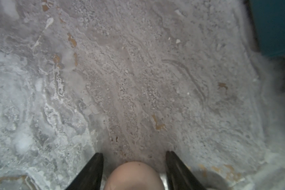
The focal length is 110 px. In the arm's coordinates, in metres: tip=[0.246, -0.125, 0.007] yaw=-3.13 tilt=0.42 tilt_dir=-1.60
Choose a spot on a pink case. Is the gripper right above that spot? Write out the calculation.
Pink case: pixel (134, 176)
Going straight down, the gripper lands at: (134, 155)
Offset right in the picture ≈ 0.000 m
Offset up in the picture ≈ -0.005 m
Picture right, in the arm's axes = (cos(yaw), sin(yaw)) = (cos(-3.13), sin(-3.13)) = (-1.000, -0.012)
Picture up, in the arm's axes = (-sin(yaw), cos(yaw)) = (0.012, -1.000)
Move = offset right × picture right + offset up × picture up = 0.000 × (-1.000, -0.012) + (-0.005) × (0.012, -1.000) = (0.000, 0.005) m
New position = tip + move = (0.246, -0.125) + (0.000, 0.005) = (0.246, -0.120) m
Length of the move = √(0.000² + 0.005²) = 0.005 m
Lined up (within 0.02 m)? 0.005 < 0.02, so yes
